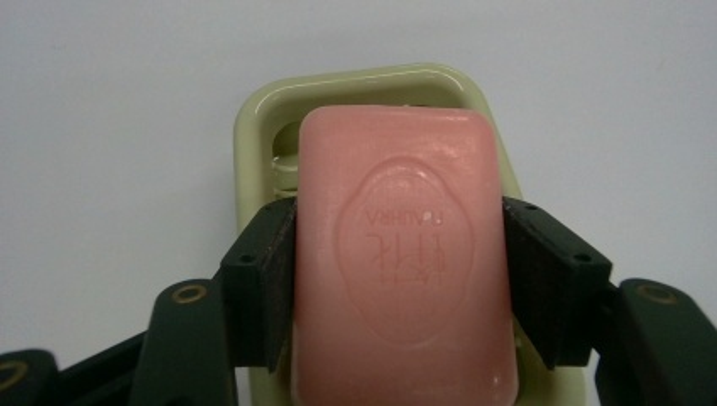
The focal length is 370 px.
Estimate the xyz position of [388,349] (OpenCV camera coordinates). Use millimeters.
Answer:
(6, 30, 76)

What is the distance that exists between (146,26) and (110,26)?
0.053ft

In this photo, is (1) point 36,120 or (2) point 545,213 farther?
(1) point 36,120

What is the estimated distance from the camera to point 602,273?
0.067 metres

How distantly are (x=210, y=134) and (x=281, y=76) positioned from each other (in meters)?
0.041

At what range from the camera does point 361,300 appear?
7.8cm

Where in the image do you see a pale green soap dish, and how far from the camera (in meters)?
(261, 127), 0.120 meters

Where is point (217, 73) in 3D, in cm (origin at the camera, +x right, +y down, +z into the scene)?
(-6.3, -5.8, 16.3)

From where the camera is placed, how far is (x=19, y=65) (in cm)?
16.1

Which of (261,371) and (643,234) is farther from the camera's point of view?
(643,234)

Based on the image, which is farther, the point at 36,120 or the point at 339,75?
the point at 36,120

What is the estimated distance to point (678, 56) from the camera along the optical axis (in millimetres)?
175

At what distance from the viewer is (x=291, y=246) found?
83mm

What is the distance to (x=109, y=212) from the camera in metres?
0.139

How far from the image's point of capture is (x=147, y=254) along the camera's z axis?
5.28 inches

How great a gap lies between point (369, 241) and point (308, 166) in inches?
0.89

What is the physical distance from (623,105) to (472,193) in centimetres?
12.9

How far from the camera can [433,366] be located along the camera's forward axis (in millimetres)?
76
